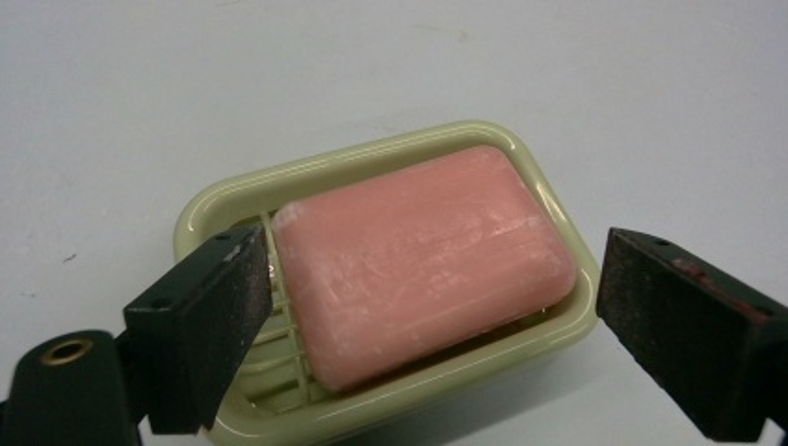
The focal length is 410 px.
<question>From this photo, how wide is the pink soap bar seen at column 424, row 255? Tell me briefly.</question>
<answer>About 5.2 cm.</answer>
<question>real length of the pink soap bar seen at column 424, row 255? Tell me briefly.</question>
<answer>Roughly 7.5 cm at its longest.</answer>
<question>Distance of the pink soap bar seen at column 424, row 255 relative to the pale green soap dish seen at column 288, row 394? Tell me briefly.</question>
<answer>Estimated: 5.8 cm.</answer>
